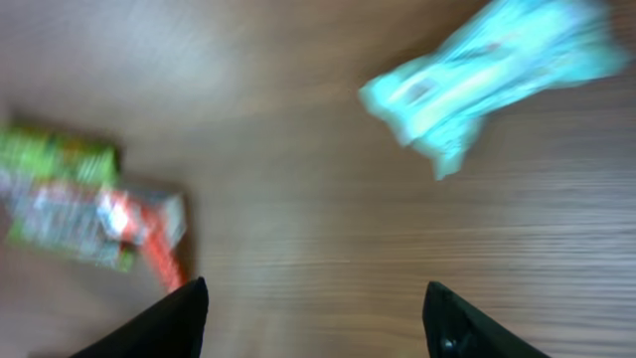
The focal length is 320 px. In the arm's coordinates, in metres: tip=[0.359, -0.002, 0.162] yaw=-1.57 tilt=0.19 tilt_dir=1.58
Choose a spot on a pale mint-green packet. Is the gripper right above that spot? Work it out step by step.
Pale mint-green packet: pixel (535, 45)
Going straight down, the gripper lands at: (359, 131)
Gap right in the image ≈ 0.092 m
Gap up in the image ≈ 0.065 m
Image right, in the arm's axes = (cos(yaw), sin(yaw)) = (cos(-1.57), sin(-1.57)) = (0.001, -1.000)
Image up, in the arm's axes = (-sin(yaw), cos(yaw)) = (1.000, 0.001)
Move = gap right * image right + gap up * image up = 0.092 * (0.001, -1.000) + 0.065 * (1.000, 0.001) = (0.065, -0.092) m
New position = tip + move = (0.359, -0.002) + (0.065, -0.092) = (0.424, -0.094) m
Distance to move = sqrt(0.065^2 + (-0.092)^2) = 0.113 m
Lined up (within 0.02 m)? 0.113 >= 0.02, so no
